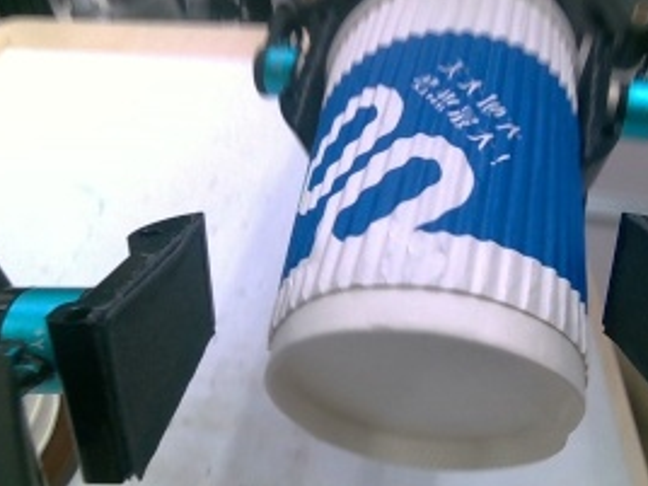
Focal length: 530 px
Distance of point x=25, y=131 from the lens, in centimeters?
42.7 centimeters
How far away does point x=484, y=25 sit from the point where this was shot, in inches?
4.8 inches
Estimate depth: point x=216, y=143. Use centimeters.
40.5 centimeters
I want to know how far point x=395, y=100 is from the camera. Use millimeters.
112 millimeters
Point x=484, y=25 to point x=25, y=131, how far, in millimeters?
410 millimeters
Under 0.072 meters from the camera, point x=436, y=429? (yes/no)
no
